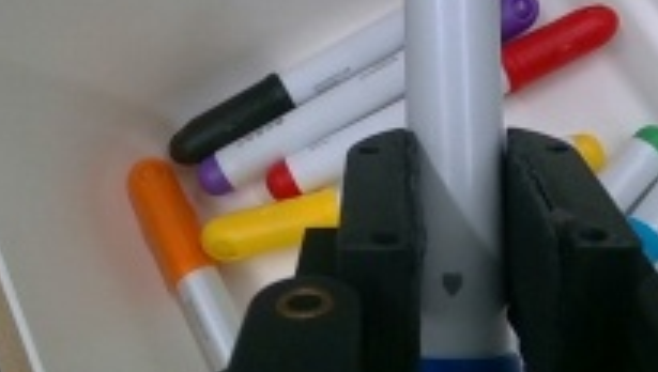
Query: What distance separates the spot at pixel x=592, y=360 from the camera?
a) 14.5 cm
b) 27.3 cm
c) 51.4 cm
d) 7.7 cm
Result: d
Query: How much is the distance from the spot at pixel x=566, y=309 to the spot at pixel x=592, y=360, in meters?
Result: 0.007 m.
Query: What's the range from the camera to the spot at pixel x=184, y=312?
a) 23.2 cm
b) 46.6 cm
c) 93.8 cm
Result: a
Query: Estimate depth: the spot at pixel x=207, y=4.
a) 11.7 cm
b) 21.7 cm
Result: b
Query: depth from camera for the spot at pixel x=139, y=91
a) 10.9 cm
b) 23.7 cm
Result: b
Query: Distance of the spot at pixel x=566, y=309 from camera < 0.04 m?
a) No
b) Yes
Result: a
